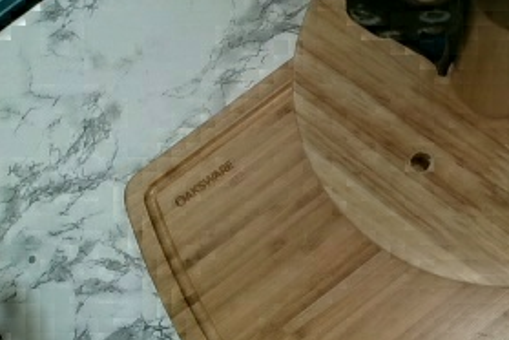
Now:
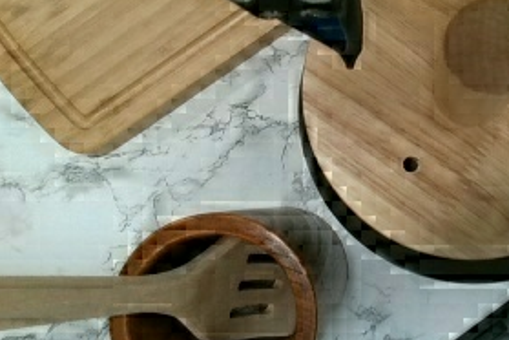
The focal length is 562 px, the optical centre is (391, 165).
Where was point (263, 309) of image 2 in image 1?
out of view
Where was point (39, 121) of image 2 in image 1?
out of view
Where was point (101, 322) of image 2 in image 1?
out of view
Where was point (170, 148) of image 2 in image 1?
out of view
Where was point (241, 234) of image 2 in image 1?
out of view
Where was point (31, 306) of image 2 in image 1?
out of view
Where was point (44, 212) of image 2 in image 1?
out of view
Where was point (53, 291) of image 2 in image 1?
out of view
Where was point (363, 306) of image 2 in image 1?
out of view
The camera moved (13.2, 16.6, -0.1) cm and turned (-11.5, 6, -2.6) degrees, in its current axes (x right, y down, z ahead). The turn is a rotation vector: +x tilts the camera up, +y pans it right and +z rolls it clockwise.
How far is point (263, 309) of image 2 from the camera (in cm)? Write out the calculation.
Same point in image 1: out of view, so can't triangulate
Depth by eye ≈ 34.2 cm
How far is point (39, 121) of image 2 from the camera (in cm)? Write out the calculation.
Same point in image 1: out of view, so can't triangulate
Depth by eye ≈ 37.8 cm
